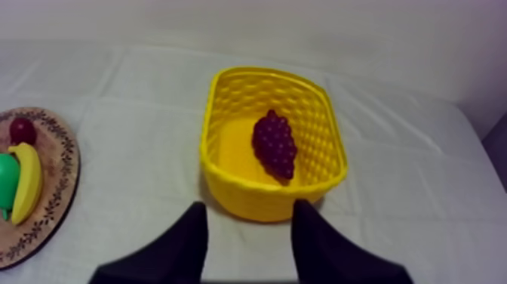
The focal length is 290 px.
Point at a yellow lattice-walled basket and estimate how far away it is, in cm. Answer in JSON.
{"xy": [225, 82], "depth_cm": 42.8}
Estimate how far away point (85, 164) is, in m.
0.39
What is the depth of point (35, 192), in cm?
31.9
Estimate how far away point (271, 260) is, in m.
0.36
